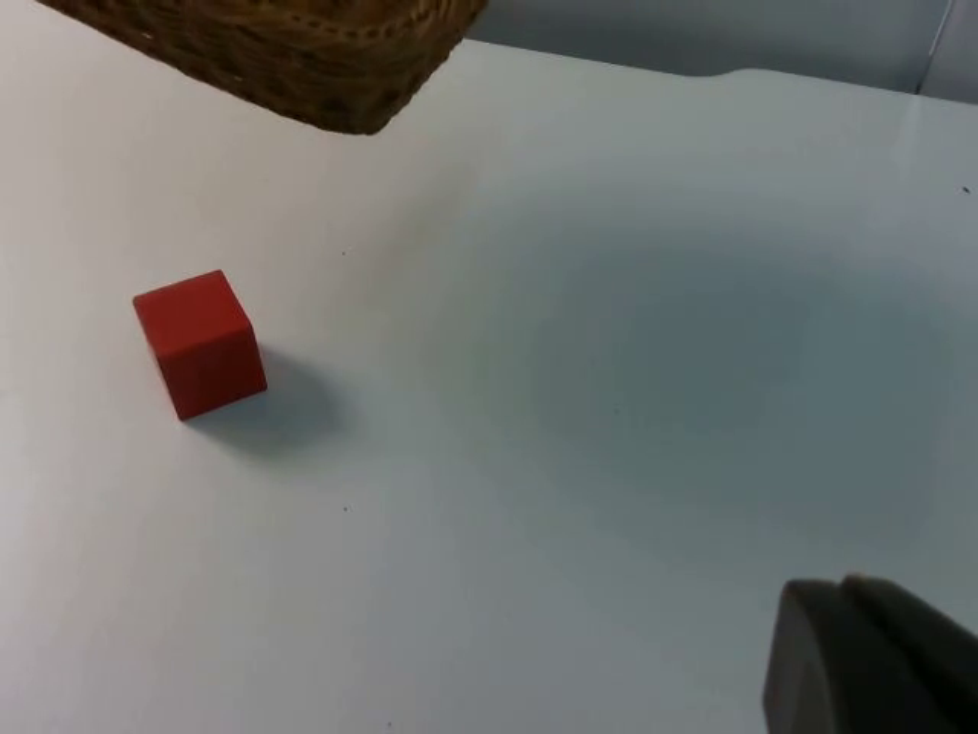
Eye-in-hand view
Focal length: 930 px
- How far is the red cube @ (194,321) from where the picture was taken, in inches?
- 18.6 in
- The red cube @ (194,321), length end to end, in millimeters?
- 68 mm
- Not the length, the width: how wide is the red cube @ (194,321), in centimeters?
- 4.7 cm
